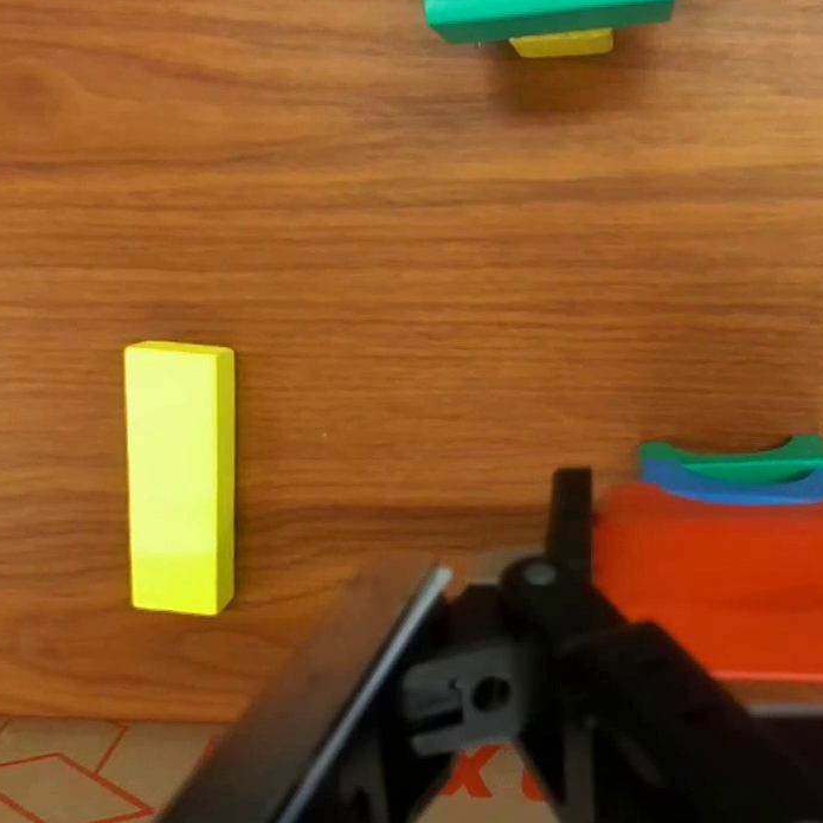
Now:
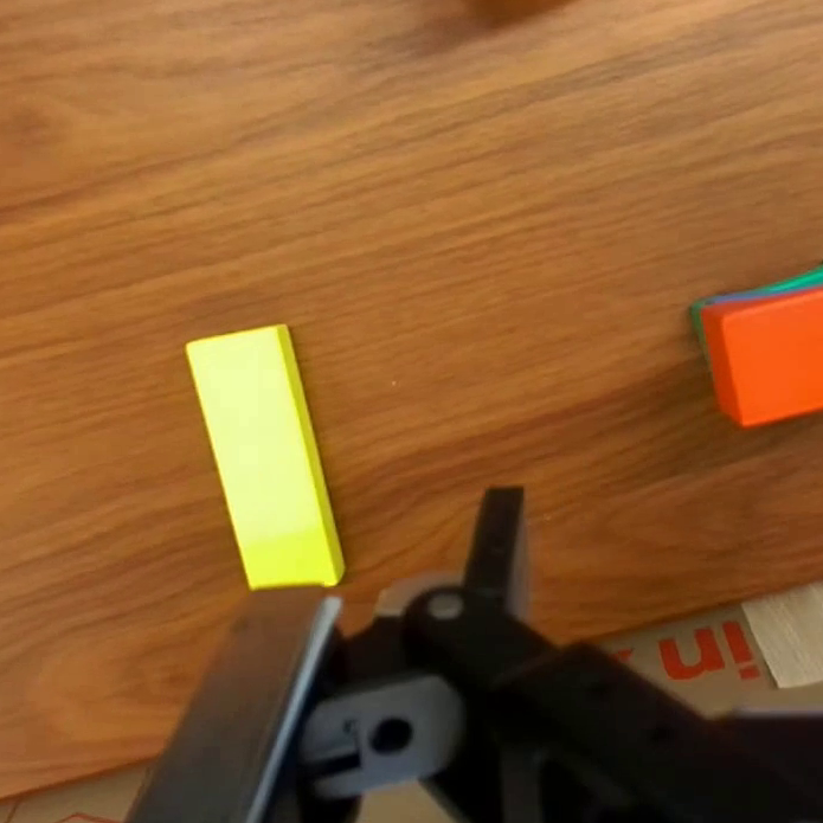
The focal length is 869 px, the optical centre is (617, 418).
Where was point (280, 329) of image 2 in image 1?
[223, 354]
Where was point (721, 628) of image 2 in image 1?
hidden
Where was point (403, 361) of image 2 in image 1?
[340, 416]
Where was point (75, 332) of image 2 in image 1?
[29, 299]
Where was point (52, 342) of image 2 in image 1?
[5, 303]
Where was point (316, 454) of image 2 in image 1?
[229, 484]
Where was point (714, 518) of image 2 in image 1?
hidden
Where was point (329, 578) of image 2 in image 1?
[211, 604]
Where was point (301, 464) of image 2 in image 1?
[206, 495]
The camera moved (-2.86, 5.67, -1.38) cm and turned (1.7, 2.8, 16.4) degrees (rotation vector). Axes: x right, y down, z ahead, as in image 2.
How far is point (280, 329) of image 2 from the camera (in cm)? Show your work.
Match in image 1: (223, 354)
Lens distortion: small
With the camera's turn undone = (223, 354) rotated by (-1.7, -2.8, -16.4) degrees = (173, 501)
Parallax in y = 501 - 329 = 172 px
Pixels from centre = 501 - 418 = 83 px
Depth = (focal length × move down - pixels from centre × move ahead) / parallax = (869 × 5.67 - 83 × (-1.38)) / 172 = (4927.23 - (-114.54)) / 172 = 5041.77 / 172 = 29.3 cm
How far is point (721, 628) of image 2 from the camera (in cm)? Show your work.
Match in image 1: hidden, so can't triangulate
Estimated depth ≈ 32.4 cm
